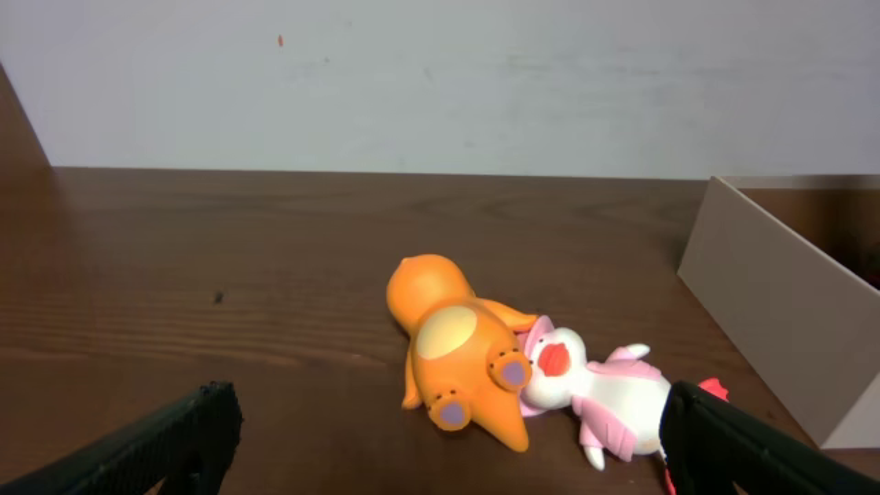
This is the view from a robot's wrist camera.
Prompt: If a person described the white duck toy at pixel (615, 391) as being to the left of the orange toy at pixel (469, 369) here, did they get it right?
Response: no

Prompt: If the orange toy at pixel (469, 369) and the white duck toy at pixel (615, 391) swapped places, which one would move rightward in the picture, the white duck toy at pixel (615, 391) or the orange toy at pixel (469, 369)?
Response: the orange toy

